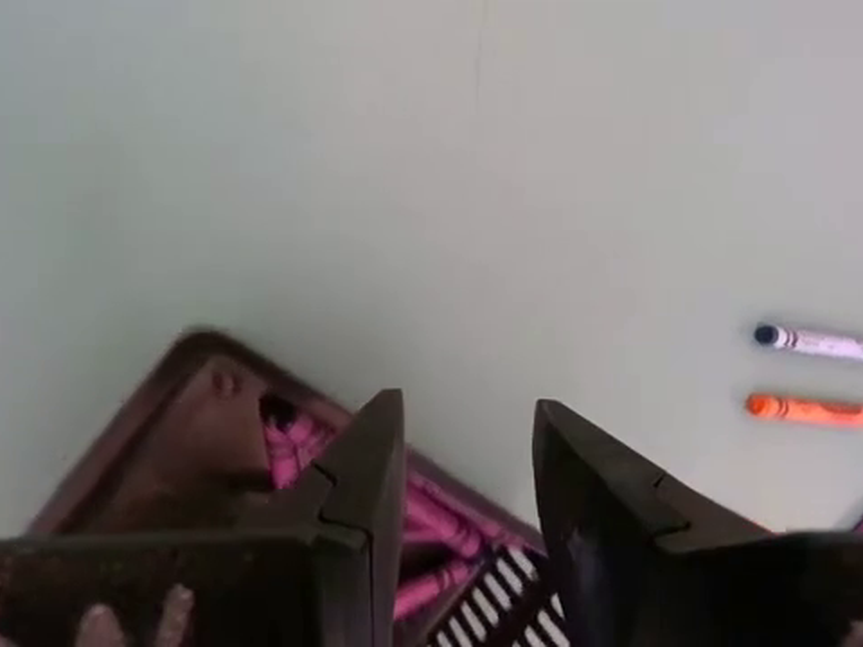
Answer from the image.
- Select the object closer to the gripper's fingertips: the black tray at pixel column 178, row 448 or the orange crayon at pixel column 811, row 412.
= black tray
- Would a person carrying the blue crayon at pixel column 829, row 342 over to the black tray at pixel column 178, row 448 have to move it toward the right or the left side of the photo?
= left
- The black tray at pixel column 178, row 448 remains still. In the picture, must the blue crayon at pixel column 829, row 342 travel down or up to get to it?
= down
